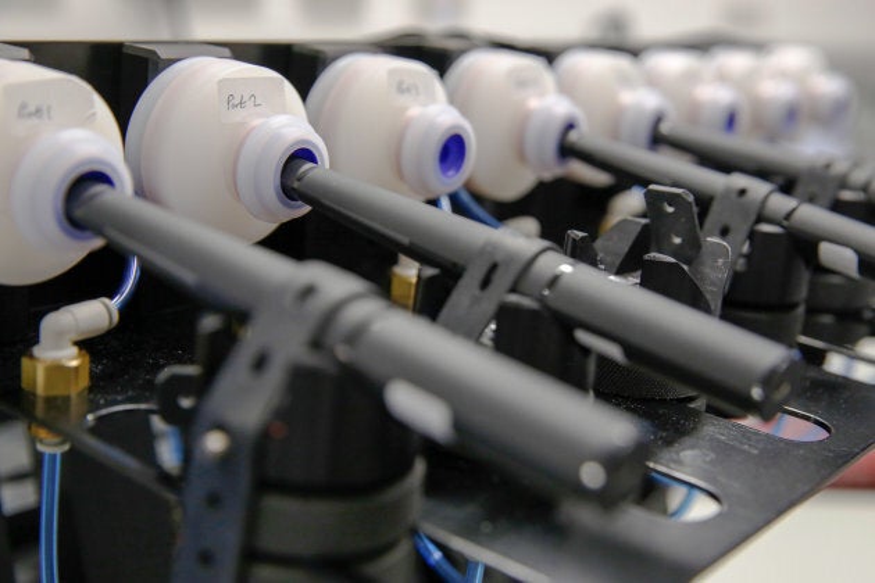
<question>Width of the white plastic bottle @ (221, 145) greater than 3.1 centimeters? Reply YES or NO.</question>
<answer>YES</answer>
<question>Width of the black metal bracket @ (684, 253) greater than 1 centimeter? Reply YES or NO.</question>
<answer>YES</answer>
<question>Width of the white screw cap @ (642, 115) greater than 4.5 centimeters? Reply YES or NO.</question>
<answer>NO</answer>
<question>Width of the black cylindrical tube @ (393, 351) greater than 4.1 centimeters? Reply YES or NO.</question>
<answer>NO</answer>
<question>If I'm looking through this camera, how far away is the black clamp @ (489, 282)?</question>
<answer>50.3 centimeters</answer>
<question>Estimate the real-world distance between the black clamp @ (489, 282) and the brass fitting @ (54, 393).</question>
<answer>17.1 centimeters</answer>
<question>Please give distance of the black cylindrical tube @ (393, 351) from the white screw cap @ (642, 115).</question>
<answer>38.4 centimeters</answer>
